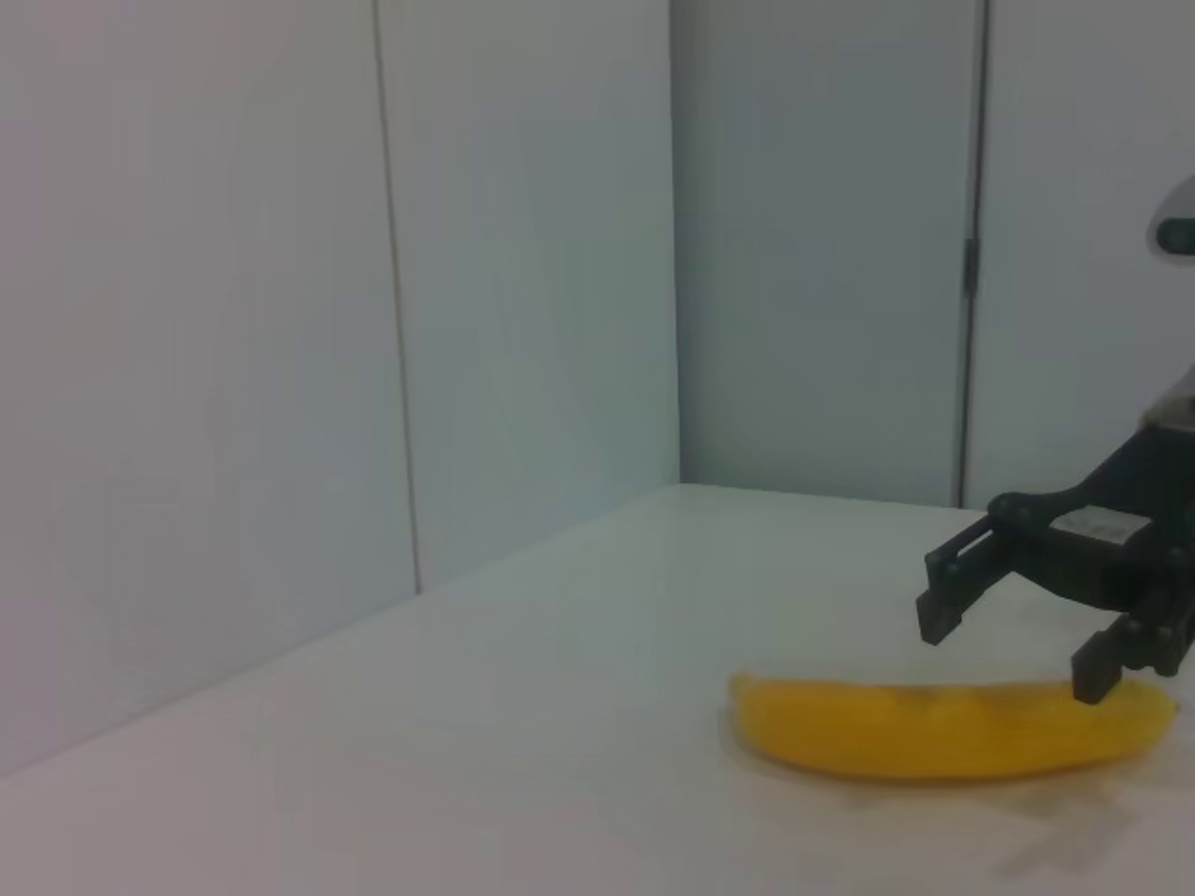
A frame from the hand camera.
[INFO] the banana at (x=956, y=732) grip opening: 3.6 centimeters
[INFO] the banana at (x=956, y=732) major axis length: 17.3 centimeters
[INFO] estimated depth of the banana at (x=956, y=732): 44.8 centimeters
